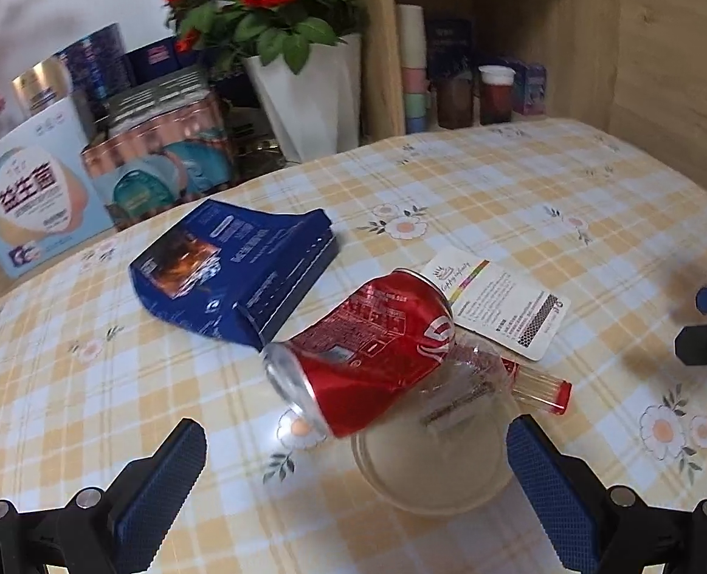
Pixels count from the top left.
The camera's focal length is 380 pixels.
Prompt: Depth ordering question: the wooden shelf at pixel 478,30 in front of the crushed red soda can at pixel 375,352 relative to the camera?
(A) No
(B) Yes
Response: A

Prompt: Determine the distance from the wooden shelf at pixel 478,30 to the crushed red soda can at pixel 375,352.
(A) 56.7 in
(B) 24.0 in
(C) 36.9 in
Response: C

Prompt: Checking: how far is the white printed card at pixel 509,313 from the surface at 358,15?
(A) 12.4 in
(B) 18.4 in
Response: B

